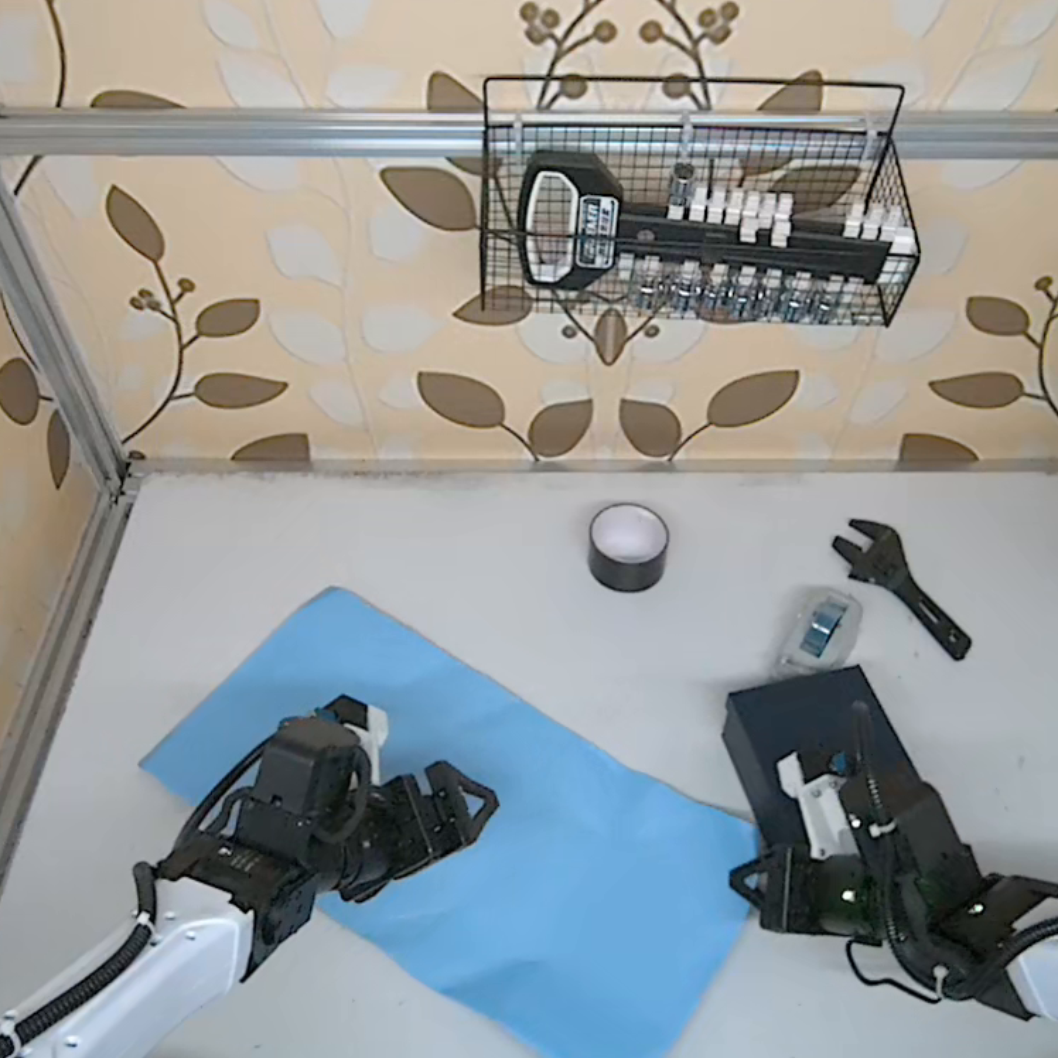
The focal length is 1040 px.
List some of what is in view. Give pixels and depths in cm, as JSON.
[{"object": "socket set holder", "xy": [712, 252], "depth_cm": 85.8}, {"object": "white tape dispenser", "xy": [822, 632], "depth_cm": 102.1}, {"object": "black adjustable wrench", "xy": [883, 560], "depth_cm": 112.7}, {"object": "black tape roll", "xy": [627, 541], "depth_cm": 114.5}]
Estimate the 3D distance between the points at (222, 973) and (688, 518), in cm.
74.2
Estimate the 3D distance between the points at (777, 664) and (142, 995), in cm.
66.9
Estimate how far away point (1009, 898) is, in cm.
66.1
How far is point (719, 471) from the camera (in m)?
1.237
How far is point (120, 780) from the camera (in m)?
0.989
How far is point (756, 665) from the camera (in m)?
1.051
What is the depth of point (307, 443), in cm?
124.7
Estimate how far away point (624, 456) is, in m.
1.252
